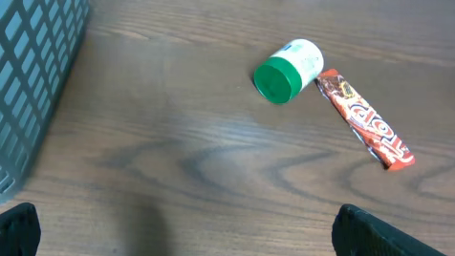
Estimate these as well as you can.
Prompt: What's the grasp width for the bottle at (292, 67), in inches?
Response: That'd be about 2.4 in.

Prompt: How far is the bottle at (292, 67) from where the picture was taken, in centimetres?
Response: Roughly 42.0 cm from the viewpoint.

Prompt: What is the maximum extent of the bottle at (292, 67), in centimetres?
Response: Approximately 10.2 cm.

